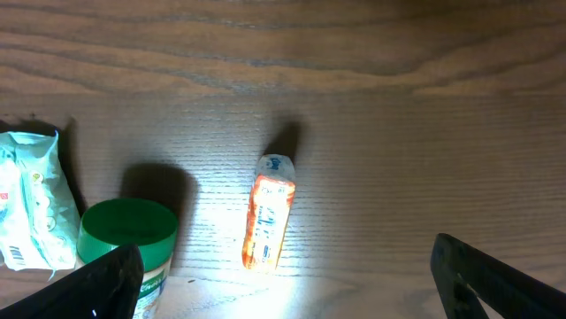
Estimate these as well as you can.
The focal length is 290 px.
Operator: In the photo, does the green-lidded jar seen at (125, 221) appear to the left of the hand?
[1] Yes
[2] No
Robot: [1]
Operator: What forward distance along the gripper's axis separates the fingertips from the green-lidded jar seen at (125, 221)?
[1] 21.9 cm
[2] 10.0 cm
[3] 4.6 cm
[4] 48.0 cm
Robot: [2]
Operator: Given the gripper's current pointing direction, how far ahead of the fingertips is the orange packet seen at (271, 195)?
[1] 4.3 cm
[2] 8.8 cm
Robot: [2]
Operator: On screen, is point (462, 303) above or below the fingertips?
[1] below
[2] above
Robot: [1]
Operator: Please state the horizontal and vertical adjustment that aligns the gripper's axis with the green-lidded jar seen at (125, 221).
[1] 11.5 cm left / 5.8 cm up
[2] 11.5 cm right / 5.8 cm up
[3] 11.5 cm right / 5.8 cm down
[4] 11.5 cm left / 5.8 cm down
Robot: [4]
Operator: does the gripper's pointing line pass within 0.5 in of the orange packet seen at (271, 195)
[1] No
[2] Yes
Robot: [1]
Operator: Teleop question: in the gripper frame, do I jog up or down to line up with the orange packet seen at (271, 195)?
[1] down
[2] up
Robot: [1]
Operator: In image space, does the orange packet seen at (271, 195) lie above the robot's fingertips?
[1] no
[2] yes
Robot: [2]
